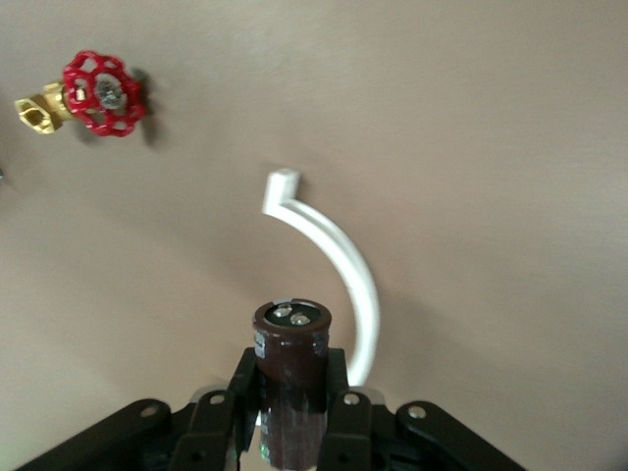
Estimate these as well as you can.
1. If I drew a straight line from the electrolytic capacitor @ (291,379) to the white curved bracket @ (339,265), how long would it be?
roughly 9.4 centimeters
2. Tell me whether the red valve @ (103,93) is closer to the camera than the electrolytic capacitor @ (291,379).
nope
3. Estimate how far from the lens the white curved bracket @ (339,265) is.
Its depth is about 22.0 centimeters.
4. What's the z-distance of the surface at (586,191) from the camera?
20.0 centimeters or so.
5. I want to know how far the surface at (388,37) is from the camera.
Approximately 20.6 centimeters.
6. Find the distance between the surface at (437,267) and the camera.
Around 23.1 centimeters.
7. In terms of distance from the camera, does the surface at (122,423) exceed the surface at (227,129)?
nope
8. So how far away from us is the surface at (352,220) in this picture?
Close to 23.8 centimeters.
